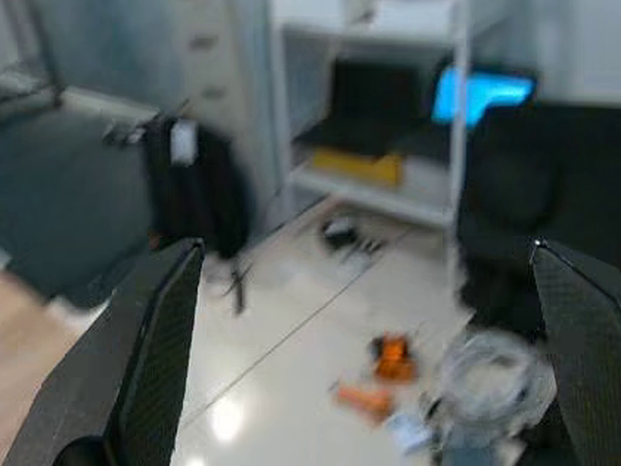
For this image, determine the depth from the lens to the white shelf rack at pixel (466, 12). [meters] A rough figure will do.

Looks like 1.03 meters.

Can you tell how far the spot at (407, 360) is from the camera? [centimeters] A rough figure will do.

Its depth is about 118 centimeters.

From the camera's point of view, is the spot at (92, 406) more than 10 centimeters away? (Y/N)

N.

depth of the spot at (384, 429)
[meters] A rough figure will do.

Estimated at 1.07 meters.

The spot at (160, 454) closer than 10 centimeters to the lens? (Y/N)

Y.

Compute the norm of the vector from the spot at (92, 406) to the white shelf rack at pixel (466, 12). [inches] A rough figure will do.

About 43 inches apart.

